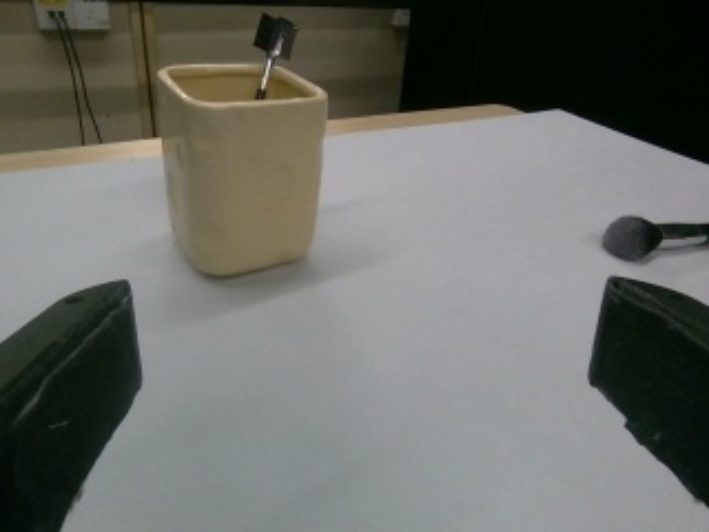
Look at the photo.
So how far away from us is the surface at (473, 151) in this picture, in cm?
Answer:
~54.0 centimeters
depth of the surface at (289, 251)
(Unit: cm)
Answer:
~30.6 centimeters
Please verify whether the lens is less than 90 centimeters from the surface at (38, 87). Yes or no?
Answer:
no
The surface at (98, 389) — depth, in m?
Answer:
~0.072 meters
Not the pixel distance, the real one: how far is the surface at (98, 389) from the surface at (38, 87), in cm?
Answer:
~147.1 centimeters
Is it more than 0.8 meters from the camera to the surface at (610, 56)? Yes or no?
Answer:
yes
